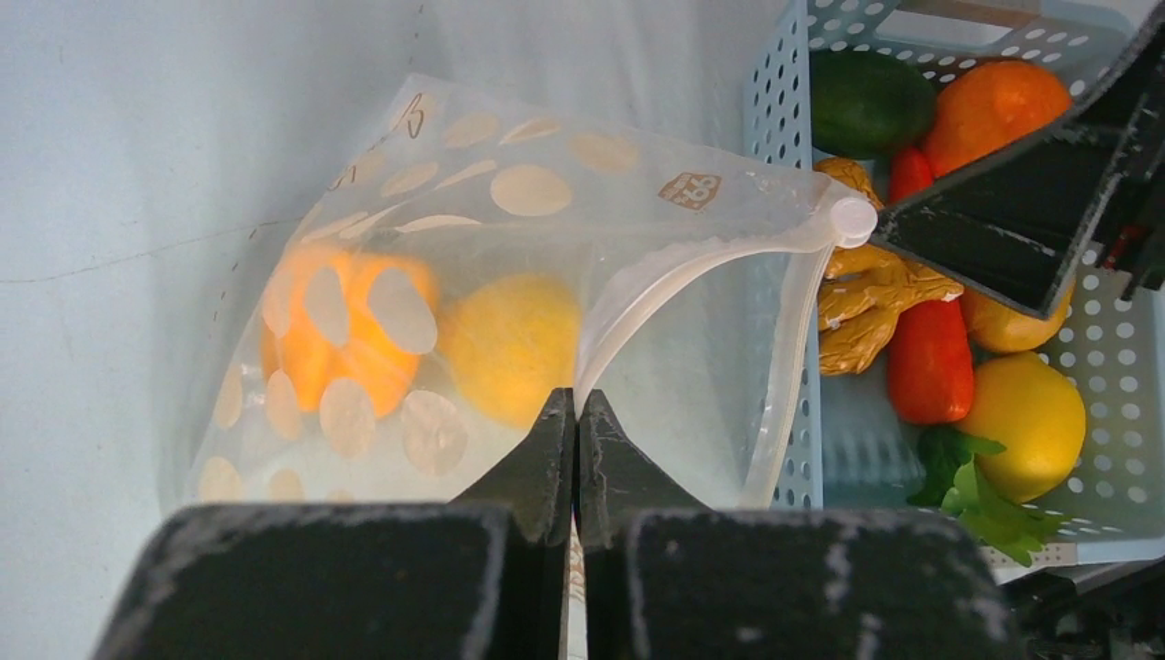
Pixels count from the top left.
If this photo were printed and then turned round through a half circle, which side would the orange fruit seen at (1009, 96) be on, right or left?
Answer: left
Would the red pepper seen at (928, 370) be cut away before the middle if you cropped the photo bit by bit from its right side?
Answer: yes
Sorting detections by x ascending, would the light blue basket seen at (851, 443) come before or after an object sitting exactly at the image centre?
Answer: after
